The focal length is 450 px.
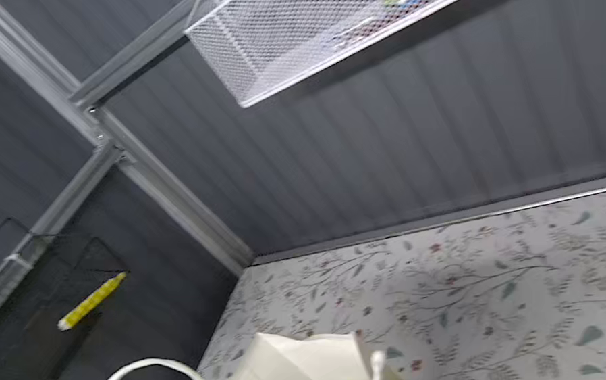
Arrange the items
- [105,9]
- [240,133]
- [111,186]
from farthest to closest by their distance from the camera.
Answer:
[111,186] > [240,133] > [105,9]

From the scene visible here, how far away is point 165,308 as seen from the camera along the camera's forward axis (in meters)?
0.94

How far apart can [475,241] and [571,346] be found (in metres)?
0.22

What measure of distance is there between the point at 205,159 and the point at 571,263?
2.165 ft

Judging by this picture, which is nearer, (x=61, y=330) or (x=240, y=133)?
(x=61, y=330)

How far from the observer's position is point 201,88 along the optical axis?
2.591 ft

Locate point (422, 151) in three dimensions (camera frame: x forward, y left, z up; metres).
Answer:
(0.714, -0.189, 0.054)

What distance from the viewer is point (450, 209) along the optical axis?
780 millimetres

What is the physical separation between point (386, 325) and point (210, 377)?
1.288 ft

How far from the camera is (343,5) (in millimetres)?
491

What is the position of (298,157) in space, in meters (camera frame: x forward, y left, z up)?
(0.822, 0.005, 0.049)

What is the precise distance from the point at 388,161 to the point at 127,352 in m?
0.59

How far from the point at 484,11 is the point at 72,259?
0.74 meters

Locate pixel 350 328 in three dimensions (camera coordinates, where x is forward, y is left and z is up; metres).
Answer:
(0.718, -0.078, -0.212)

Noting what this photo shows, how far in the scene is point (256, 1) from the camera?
19.61 inches

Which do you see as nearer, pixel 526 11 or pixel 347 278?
pixel 526 11

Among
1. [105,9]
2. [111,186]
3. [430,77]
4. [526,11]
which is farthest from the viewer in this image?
[111,186]

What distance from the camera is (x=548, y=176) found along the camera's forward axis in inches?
26.02

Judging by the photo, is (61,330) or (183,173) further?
(183,173)

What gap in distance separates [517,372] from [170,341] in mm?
689

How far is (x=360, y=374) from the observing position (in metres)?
0.40

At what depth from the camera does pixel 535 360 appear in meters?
0.49

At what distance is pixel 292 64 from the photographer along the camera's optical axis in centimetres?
53.7
